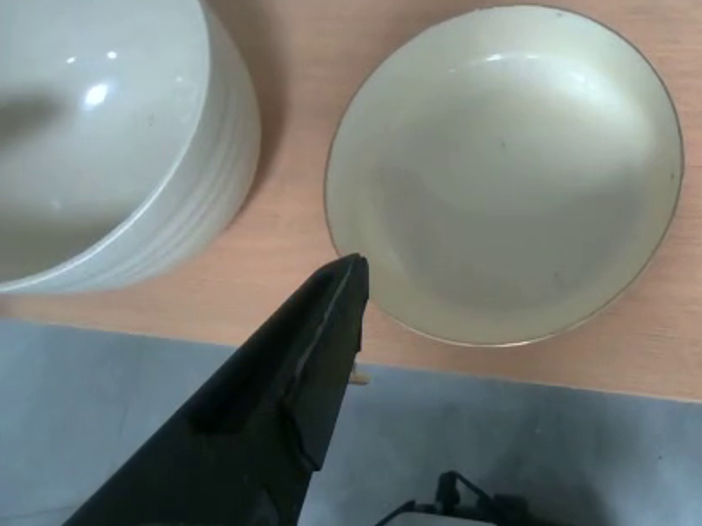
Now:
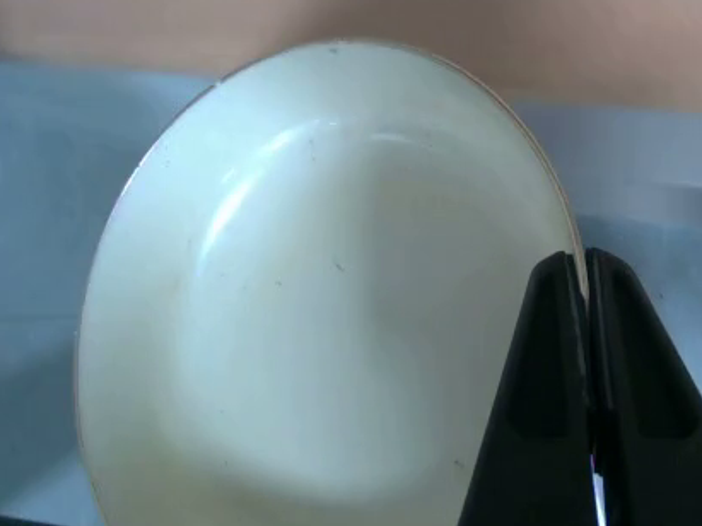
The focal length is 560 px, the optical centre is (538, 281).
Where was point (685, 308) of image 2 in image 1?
[692, 469]
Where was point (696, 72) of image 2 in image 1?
out of view
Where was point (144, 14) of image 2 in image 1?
[218, 291]
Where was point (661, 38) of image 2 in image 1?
out of view
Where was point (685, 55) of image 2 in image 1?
out of view
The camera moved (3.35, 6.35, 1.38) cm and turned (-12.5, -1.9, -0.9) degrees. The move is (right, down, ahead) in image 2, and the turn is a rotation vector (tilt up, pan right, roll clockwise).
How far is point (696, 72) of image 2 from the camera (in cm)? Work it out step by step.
Same point in image 1: out of view, so can't triangulate
Depth ~ 19.9 cm
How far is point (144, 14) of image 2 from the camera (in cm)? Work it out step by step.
Same point in image 1: (218, 291)
Lens distortion: small
Without the rotation = (218, 291) rotated by (12.5, 1.9, 0.9) degrees = (237, 163)
Shift in y = 163 - 14 = 149 px
Pixels from centre = 163 - 281 = -118 px
Depth = (focal length * move down - pixels from centre * move ahead) / shift = (560 * 6.35 - (-118) * 1.38) / 149 = (3556 - (-162.84)) / 149 = 3718.84 / 149 = 25.0 cm
